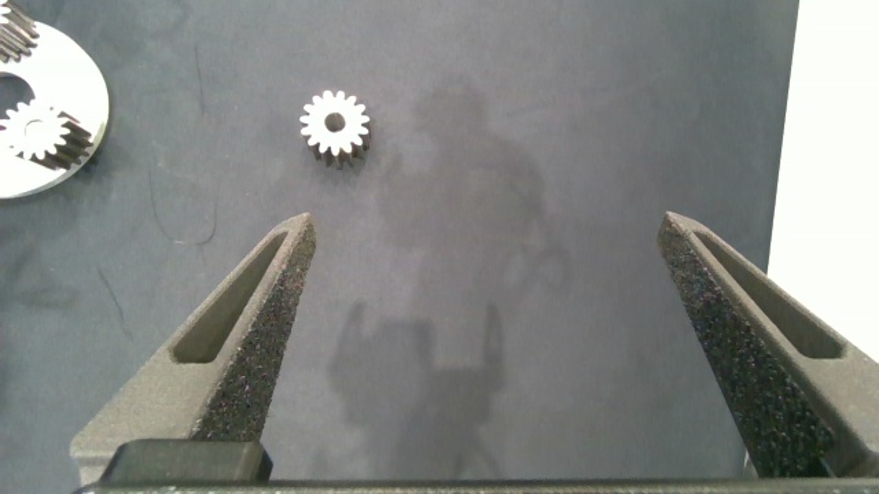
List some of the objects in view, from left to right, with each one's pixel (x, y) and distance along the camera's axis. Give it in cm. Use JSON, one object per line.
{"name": "small white gear", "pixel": [40, 133], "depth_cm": 30.4}
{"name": "small white gear", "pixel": [337, 129], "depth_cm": 34.4}

